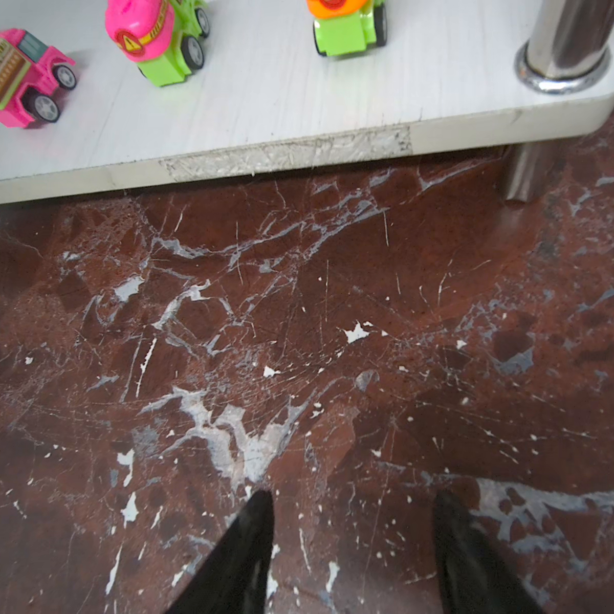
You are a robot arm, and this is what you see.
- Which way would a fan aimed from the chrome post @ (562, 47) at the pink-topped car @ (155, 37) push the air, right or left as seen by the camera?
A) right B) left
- B) left
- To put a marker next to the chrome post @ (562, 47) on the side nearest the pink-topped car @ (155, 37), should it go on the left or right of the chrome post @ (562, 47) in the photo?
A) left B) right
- A) left
